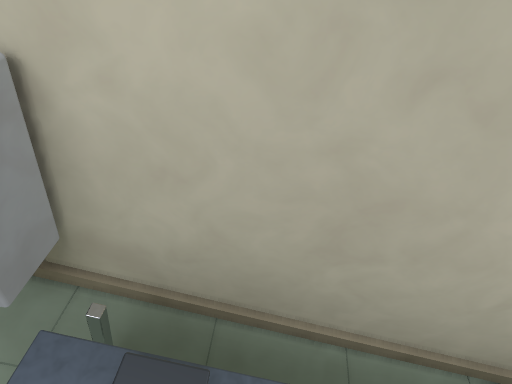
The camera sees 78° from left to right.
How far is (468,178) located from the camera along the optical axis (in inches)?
51.89

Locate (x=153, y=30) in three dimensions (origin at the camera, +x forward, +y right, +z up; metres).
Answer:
(1.072, -0.346, 0.545)

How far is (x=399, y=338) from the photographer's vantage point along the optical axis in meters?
2.316

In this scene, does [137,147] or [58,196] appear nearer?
[137,147]

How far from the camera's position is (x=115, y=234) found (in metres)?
1.876

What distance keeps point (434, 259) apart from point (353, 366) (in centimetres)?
112.6

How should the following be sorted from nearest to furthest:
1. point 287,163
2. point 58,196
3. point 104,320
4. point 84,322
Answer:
point 287,163 < point 104,320 < point 58,196 < point 84,322

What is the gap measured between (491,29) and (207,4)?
0.867 metres

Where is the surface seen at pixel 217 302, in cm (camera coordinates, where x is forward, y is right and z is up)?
(226.3, -27.4, -78.7)

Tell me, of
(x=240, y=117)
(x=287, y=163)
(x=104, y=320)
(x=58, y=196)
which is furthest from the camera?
(x=58, y=196)

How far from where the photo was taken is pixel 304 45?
1.046 meters

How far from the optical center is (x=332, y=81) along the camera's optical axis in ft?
3.659

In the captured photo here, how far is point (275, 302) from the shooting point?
218.3 centimetres

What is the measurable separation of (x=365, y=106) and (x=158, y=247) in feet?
4.590

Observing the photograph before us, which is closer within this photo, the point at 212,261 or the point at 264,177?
the point at 264,177

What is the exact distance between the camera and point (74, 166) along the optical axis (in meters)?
1.543

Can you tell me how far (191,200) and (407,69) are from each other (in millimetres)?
1092

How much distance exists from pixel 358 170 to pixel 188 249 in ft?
3.558

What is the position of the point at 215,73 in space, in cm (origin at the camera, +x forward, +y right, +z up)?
(114.6, -14.6, 42.8)

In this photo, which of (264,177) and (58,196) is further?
(58,196)

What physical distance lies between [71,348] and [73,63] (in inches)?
44.20

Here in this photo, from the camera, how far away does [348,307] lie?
83.18 inches

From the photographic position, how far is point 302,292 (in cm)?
205.7
